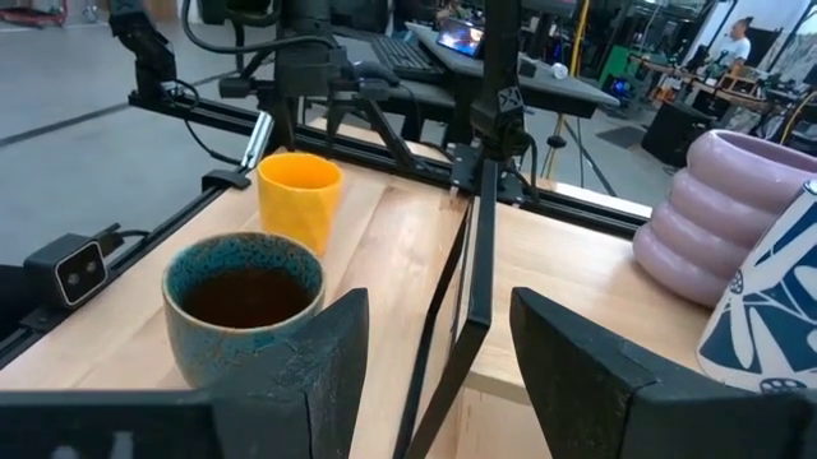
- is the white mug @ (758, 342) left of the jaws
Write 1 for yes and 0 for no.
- 0
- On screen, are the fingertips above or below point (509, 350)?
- Above
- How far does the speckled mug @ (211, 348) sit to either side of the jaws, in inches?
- Left 4.8 in
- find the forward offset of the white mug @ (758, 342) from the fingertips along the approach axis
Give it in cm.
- Approx. 7.5 cm
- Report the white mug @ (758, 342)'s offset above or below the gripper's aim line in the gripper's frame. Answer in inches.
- Down 2.6 in
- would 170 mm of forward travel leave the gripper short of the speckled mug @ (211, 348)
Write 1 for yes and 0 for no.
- 0
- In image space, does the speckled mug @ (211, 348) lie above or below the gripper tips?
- Below
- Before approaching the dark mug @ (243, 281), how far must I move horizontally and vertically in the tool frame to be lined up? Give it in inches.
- Left 5.2 in; down 3.5 in
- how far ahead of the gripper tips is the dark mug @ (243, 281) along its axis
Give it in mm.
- Approx. 184 mm
